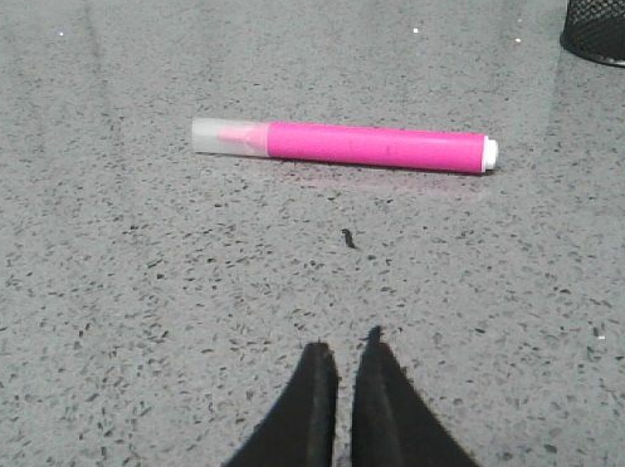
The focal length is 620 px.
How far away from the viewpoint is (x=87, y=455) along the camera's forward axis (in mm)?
162

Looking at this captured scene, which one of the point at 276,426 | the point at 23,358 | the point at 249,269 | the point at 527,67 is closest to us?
the point at 276,426

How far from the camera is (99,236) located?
9.35 inches

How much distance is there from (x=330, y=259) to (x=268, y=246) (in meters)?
0.02

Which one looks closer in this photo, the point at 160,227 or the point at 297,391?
the point at 297,391

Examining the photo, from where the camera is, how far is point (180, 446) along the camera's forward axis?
0.16 metres

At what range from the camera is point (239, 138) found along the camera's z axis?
27.5cm

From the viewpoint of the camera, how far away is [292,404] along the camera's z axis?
89 millimetres

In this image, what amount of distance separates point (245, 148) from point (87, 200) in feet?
0.23

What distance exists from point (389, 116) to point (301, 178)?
7.2cm

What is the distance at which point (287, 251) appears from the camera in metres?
0.22

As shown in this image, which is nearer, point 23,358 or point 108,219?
point 23,358

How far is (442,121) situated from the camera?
298 millimetres

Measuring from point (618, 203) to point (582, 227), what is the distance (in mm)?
23

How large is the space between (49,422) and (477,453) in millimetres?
111

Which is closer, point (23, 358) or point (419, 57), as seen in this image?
point (23, 358)

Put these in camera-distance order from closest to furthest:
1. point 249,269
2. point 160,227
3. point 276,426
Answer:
1. point 276,426
2. point 249,269
3. point 160,227

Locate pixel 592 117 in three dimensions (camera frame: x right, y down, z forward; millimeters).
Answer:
(134, -56, 290)

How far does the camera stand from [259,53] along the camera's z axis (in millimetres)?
388

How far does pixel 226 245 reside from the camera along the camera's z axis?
0.23 metres

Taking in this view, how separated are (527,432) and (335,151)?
5.57 inches

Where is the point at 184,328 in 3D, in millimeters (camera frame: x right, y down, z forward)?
(-39, 29, 195)

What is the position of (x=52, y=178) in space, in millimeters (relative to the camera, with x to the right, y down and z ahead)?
(-112, -24, 274)
